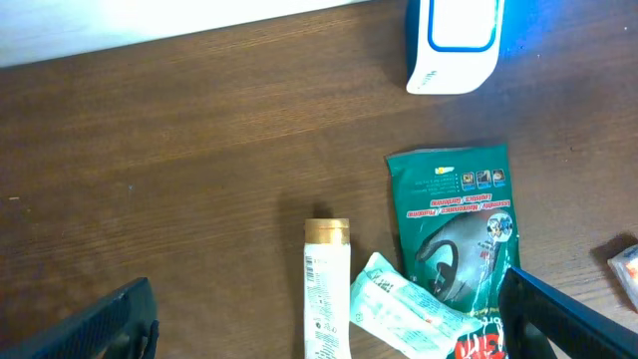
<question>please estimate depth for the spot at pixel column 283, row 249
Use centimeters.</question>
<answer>The depth of the spot at pixel column 283, row 249 is 37.1 cm.</answer>
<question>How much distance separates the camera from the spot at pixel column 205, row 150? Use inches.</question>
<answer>Along the camera's viewing axis, the spot at pixel column 205, row 150 is 14.9 in out.</answer>
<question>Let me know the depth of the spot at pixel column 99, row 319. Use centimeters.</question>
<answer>From where the picture was taken, the spot at pixel column 99, row 319 is about 7.2 cm away.</answer>
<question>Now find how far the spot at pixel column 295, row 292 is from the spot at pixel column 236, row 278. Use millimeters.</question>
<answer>The distance of the spot at pixel column 236, row 278 from the spot at pixel column 295, row 292 is about 68 mm.</answer>
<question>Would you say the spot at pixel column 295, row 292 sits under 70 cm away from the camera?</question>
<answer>yes</answer>
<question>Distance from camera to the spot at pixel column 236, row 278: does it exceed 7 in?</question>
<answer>yes</answer>
